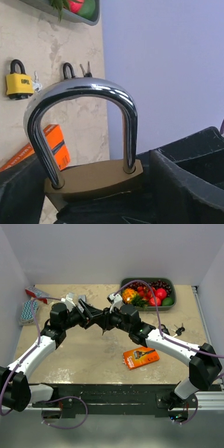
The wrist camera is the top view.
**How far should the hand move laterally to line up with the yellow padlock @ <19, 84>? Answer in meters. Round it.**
left: 0.14

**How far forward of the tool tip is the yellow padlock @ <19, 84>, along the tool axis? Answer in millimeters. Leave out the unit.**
209

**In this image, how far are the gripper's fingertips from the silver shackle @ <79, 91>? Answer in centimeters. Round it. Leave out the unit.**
7

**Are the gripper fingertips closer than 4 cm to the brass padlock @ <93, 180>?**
Yes.

